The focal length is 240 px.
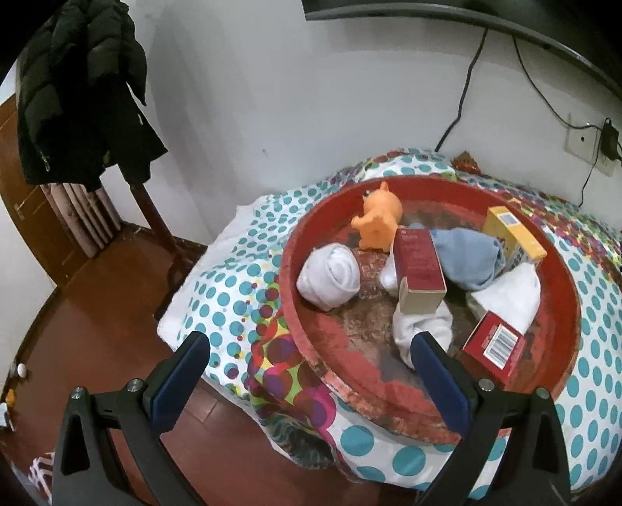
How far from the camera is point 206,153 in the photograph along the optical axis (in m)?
0.698

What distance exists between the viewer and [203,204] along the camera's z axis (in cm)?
91.0

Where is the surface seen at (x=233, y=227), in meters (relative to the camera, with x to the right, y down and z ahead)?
(-0.202, -0.095, 0.602)

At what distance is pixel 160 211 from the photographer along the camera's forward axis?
3.831 ft

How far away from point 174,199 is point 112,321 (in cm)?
83.7

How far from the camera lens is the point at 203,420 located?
26.01 inches

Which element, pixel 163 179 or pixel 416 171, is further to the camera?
pixel 163 179

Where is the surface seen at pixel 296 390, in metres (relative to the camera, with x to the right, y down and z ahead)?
(-0.011, 0.099, 0.170)

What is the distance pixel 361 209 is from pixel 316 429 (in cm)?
26.9

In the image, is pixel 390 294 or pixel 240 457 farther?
pixel 240 457

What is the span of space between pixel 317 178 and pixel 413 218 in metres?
0.362

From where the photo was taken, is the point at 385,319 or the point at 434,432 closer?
the point at 434,432

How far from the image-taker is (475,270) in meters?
0.171

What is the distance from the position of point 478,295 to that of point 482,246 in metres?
0.043

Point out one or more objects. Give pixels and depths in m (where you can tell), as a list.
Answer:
- dark jacket (82, 90)
- dark red box (418, 265): 0.155 m
- dotted cloth (233, 280): 0.399 m
- blue sock (467, 257): 0.176 m
- wooden floor (97, 296)
- round red tray (307, 350): 0.152 m

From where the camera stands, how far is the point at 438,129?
0.373 m

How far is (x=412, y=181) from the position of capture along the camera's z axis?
0.308 meters

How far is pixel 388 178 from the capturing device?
1.019 feet
